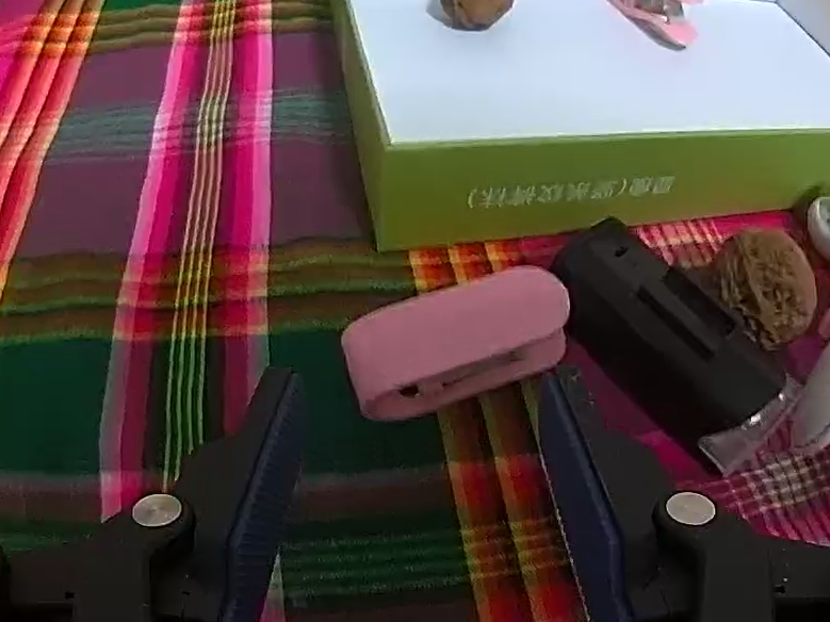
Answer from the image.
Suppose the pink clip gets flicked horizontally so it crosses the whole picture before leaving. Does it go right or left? left
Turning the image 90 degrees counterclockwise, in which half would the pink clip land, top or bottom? top
